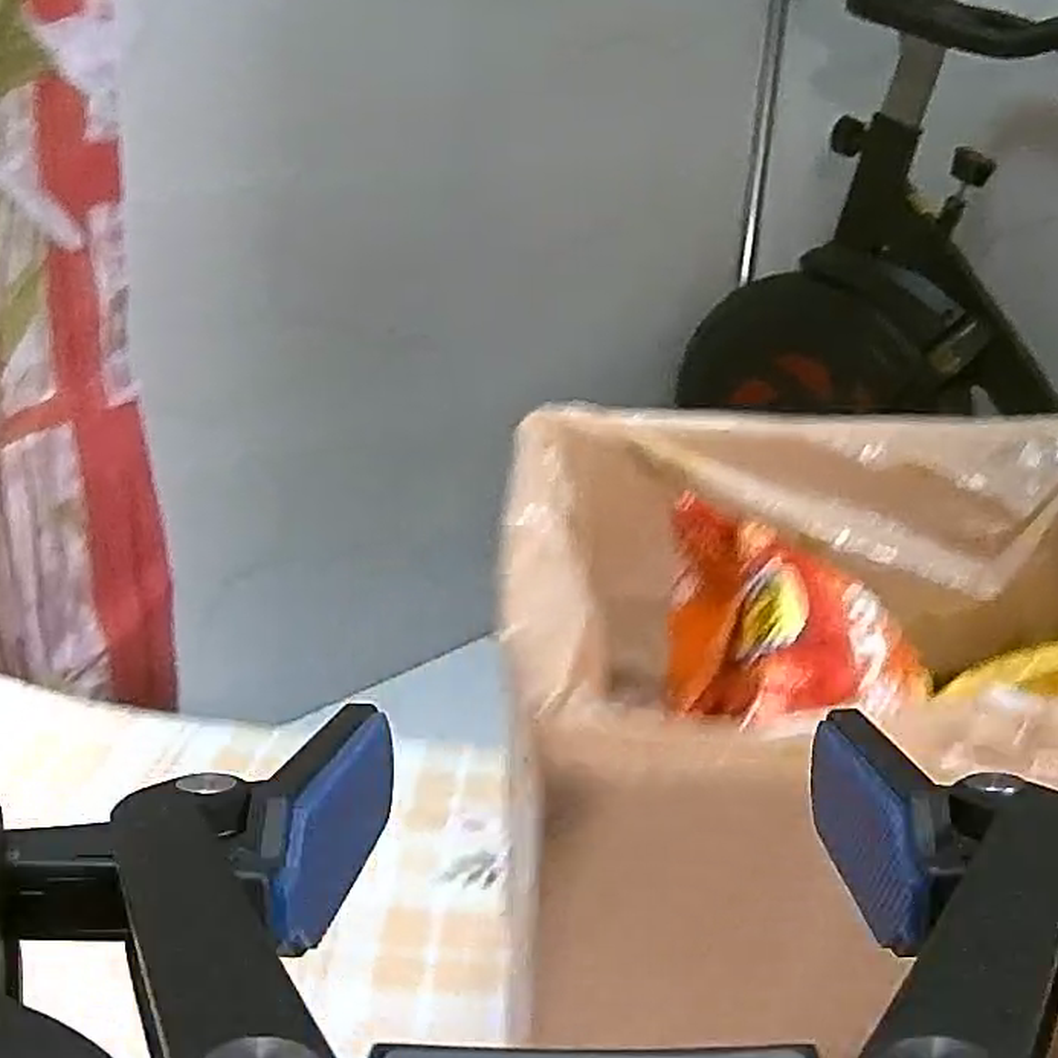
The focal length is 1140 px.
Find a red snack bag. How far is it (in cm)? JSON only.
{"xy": [770, 635], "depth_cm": 26.9}
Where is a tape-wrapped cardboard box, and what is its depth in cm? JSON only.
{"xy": [677, 896], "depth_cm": 21.8}
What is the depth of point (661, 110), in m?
1.547
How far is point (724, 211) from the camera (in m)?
1.693
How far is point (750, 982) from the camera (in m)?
0.229
